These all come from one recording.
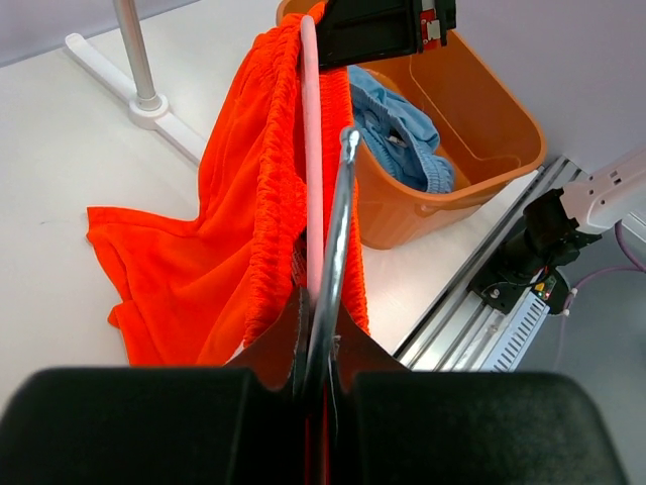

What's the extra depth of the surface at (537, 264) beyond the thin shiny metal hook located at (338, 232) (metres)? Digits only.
0.462
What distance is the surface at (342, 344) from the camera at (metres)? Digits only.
0.090
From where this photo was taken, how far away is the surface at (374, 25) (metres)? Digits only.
0.235
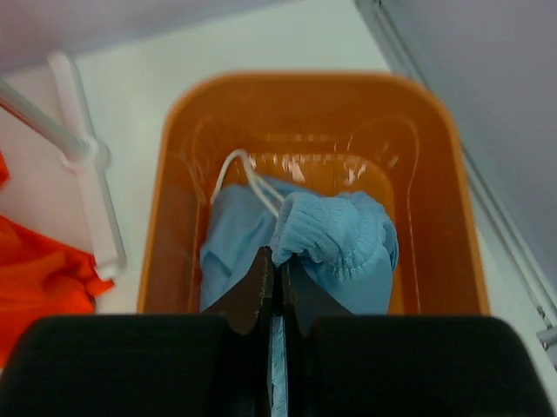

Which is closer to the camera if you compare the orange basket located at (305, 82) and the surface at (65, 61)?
orange basket located at (305, 82)
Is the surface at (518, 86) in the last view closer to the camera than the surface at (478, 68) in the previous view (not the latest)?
yes
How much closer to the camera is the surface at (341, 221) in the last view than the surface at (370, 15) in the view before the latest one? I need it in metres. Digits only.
0.103
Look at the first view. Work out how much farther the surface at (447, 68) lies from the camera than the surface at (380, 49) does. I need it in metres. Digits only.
0.391
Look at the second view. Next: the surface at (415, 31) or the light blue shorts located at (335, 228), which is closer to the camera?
light blue shorts located at (335, 228)
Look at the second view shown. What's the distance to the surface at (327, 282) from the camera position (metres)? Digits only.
0.132
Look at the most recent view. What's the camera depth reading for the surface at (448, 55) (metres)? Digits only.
0.521
